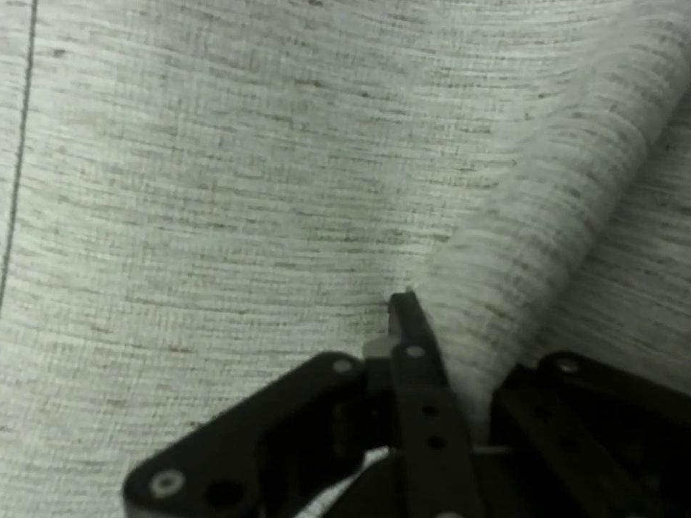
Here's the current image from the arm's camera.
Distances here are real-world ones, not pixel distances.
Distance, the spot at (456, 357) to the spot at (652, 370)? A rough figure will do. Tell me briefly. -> 65 millimeters or so.
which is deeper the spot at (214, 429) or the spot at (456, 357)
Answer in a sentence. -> I think the spot at (456, 357).
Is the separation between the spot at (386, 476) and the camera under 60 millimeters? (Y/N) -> N.
